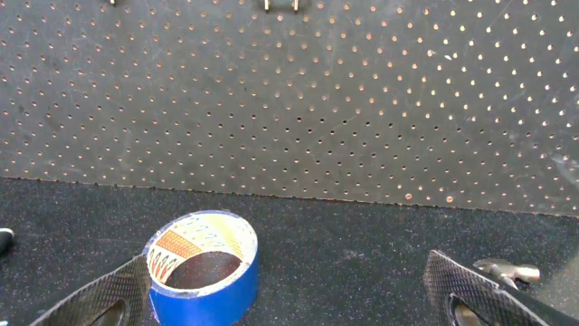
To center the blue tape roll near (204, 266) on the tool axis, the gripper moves 8.2 cm left and 14.2 cm down.
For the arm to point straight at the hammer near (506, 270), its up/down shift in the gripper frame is 14.3 cm down.
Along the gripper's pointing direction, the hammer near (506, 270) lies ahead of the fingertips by 12.7 cm.
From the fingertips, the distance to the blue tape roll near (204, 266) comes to 20.7 cm.
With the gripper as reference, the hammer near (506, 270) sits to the right.
